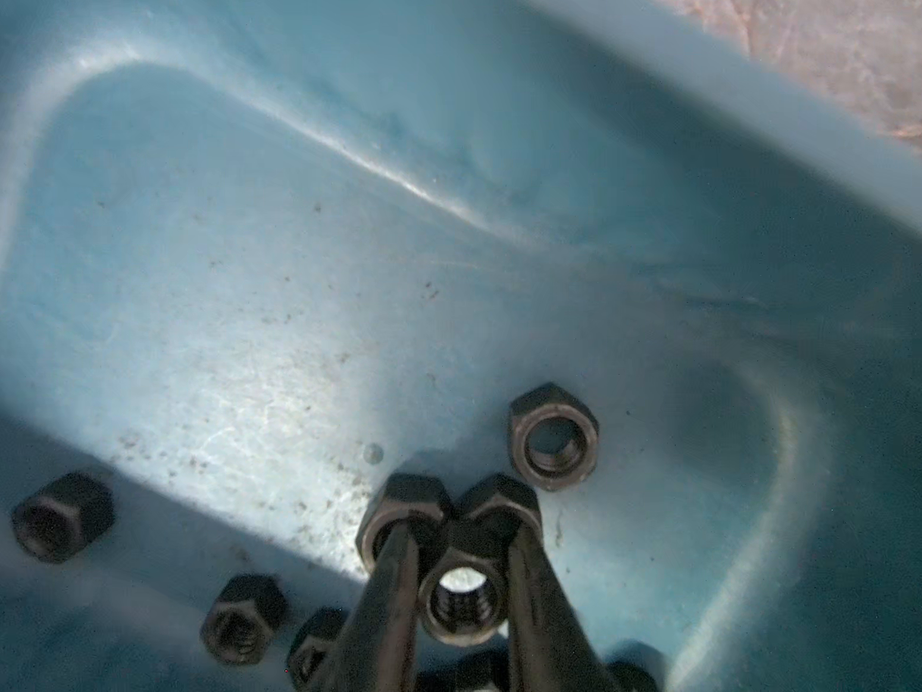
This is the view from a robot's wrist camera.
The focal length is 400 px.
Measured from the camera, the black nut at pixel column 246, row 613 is 0.10m away.
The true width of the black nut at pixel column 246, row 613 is 0.02m.
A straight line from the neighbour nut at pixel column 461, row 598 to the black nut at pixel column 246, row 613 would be 0.06m long.
